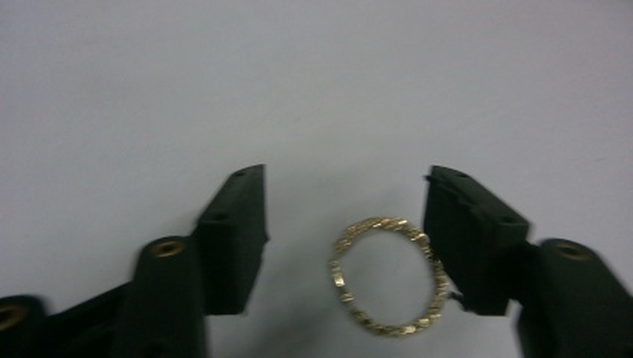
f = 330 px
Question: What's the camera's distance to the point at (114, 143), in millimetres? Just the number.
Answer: 146

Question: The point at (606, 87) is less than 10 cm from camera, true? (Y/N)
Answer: N

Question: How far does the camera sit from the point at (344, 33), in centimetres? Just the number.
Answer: 20.4

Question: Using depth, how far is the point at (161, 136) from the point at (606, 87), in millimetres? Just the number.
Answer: 256

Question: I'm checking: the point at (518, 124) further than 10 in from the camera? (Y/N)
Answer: N

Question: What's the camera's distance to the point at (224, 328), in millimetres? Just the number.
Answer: 110

